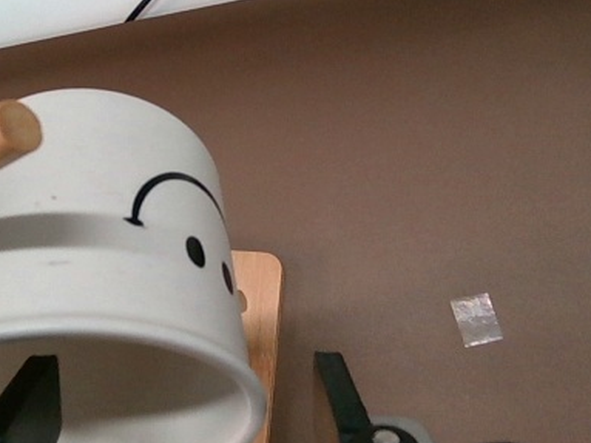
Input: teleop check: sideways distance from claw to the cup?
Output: left: 19 mm
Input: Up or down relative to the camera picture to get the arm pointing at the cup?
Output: up
